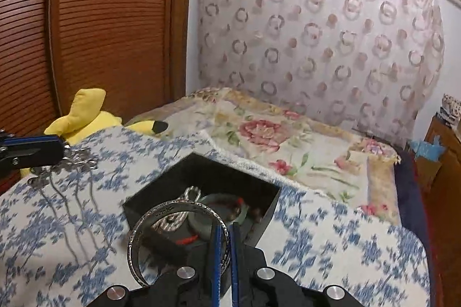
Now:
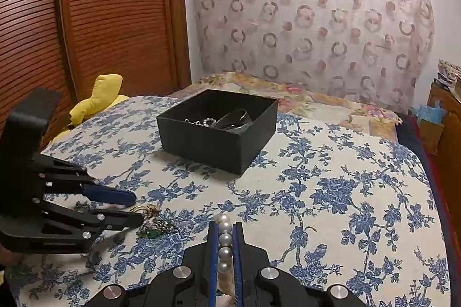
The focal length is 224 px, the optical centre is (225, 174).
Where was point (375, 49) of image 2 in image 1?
[380, 77]
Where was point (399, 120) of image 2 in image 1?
[398, 159]
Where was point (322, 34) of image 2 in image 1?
[327, 56]
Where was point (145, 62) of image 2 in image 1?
[137, 69]
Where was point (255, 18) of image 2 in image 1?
[260, 30]
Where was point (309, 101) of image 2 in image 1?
[306, 130]
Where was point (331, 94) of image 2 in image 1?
[330, 121]
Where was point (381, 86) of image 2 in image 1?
[381, 115]
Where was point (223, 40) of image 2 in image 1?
[223, 49]
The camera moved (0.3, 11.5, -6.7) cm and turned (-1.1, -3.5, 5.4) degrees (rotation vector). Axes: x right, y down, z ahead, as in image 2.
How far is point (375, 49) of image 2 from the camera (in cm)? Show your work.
In image 1: (380, 77)
Lens distortion: too large to triangulate
Depth by eye ≈ 139.0 cm
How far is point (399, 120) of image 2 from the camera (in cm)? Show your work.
In image 1: (398, 159)
Lens distortion: too large to triangulate
Depth by eye ≈ 98.4 cm
